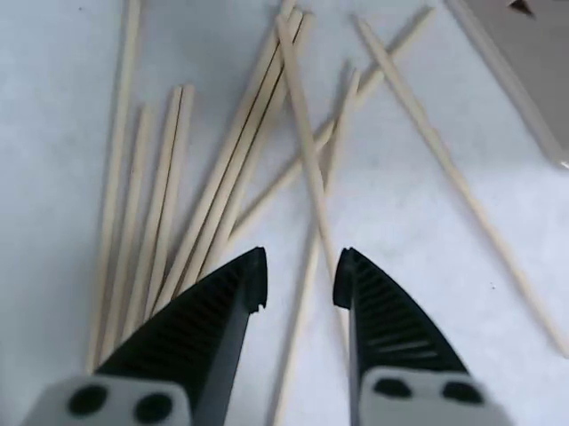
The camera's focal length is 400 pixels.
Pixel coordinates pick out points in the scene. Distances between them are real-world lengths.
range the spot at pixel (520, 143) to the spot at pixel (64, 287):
23.1 cm
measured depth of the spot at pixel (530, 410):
20.6 cm
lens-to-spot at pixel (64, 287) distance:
19.7 cm
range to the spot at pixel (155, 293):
19.5 cm
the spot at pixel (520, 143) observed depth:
19.1 cm
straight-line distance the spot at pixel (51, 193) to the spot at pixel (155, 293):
6.9 cm
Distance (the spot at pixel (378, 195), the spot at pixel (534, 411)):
13.9 cm
